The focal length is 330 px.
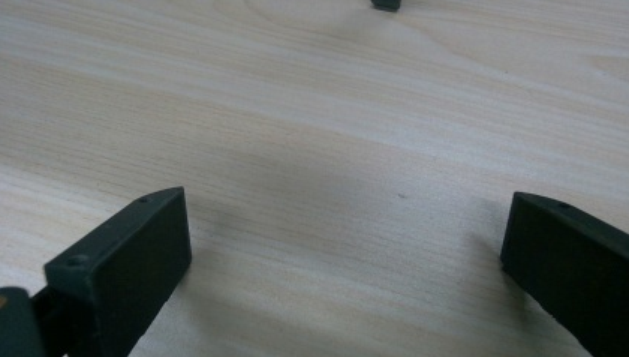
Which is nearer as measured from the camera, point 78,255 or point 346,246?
point 78,255

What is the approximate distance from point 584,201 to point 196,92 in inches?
7.01

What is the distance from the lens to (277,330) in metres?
0.110

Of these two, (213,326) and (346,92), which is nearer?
(213,326)

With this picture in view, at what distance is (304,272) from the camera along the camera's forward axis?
0.392 ft

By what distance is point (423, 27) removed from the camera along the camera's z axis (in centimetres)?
18.0

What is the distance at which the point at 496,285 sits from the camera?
0.117 meters

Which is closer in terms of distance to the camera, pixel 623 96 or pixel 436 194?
pixel 436 194

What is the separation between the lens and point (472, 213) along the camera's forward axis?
13.0cm

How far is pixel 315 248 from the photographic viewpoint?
0.124 metres

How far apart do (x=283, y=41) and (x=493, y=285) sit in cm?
15.1

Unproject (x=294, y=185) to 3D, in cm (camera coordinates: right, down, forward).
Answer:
(-0.8, 0.3, 13.6)

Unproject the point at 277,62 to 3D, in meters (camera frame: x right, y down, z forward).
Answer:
(-0.019, -0.060, 0.168)

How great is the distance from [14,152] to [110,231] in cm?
11.8

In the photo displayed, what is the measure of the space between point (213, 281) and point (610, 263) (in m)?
0.112

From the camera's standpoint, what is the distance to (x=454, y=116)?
0.500 ft

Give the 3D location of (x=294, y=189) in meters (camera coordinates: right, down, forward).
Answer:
(-0.008, 0.005, 0.135)

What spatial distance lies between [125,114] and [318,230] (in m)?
0.107

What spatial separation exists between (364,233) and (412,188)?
0.029 m

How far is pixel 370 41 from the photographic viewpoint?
17.5cm

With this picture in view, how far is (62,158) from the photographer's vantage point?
0.463ft

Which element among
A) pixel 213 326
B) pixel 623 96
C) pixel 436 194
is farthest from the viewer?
pixel 623 96

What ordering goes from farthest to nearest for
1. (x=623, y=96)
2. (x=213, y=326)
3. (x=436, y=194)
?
(x=623, y=96)
(x=436, y=194)
(x=213, y=326)
